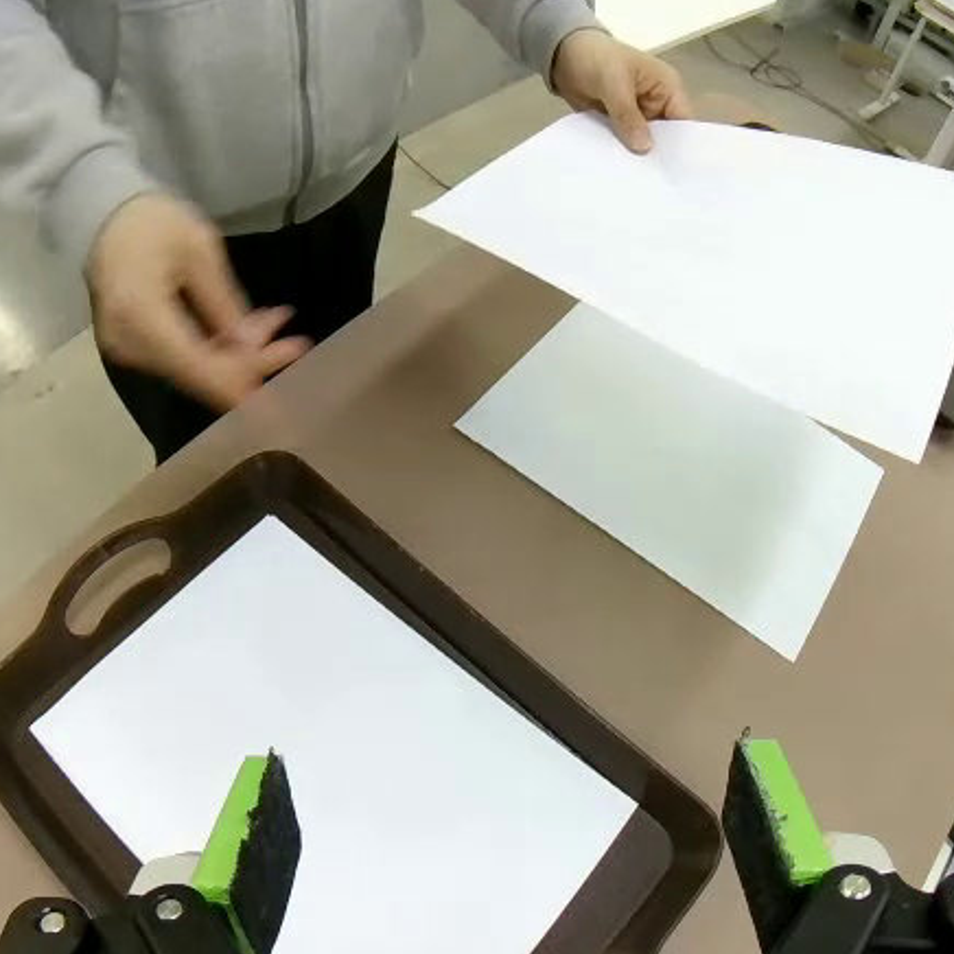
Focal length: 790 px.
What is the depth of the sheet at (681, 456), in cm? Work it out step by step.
Physical size: about 29.2 cm
Edge pixels: (530, 352), (838, 565)
Size in pixels = sqrt((838 - 530)^2 + (565 - 352)^2) = 374 px
Distance from the camera = focal length * physical size / size in pixels = 790 * 29.2 / 374 = 61.7 cm
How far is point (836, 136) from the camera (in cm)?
272.4
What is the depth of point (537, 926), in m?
0.41
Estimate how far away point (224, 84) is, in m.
0.48
